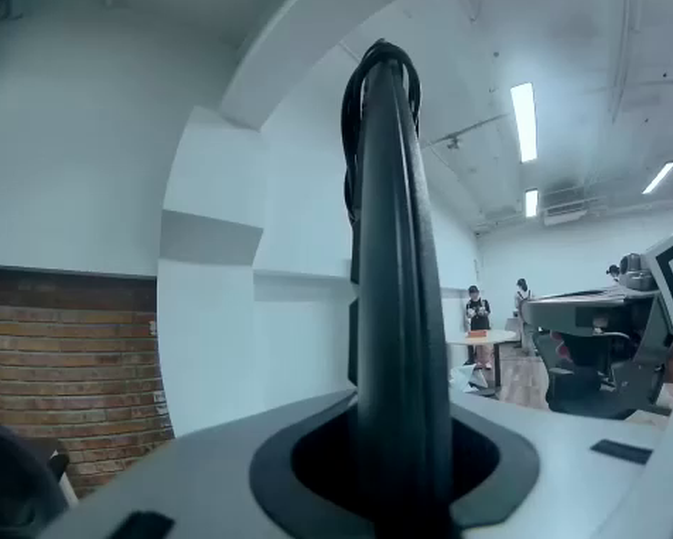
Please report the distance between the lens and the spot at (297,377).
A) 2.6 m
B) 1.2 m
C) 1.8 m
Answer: B
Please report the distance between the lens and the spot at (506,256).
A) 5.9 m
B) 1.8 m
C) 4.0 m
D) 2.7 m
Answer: C
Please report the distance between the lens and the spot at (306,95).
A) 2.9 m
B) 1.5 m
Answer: B
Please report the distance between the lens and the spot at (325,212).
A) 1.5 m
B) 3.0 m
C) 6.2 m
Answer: A
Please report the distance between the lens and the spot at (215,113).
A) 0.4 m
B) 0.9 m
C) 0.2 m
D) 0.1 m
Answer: B
